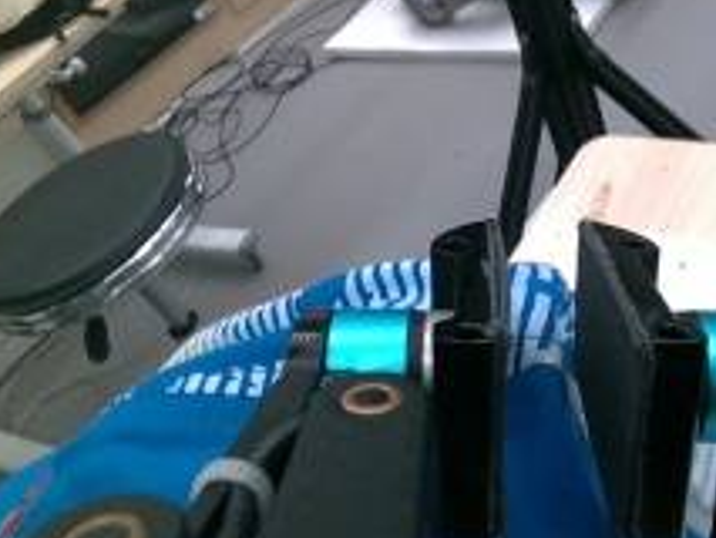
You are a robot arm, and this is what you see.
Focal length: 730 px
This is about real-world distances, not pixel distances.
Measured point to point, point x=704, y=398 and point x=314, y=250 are 5.2 ft apart.
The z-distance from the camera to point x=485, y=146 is 5.4 ft.
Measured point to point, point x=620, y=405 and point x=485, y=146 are 5.3 ft apart.
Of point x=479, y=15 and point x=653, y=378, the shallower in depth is point x=653, y=378.
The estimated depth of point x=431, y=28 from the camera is 6.9 ft.
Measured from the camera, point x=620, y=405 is 0.3 ft away.
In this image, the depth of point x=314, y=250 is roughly 5.4 ft.
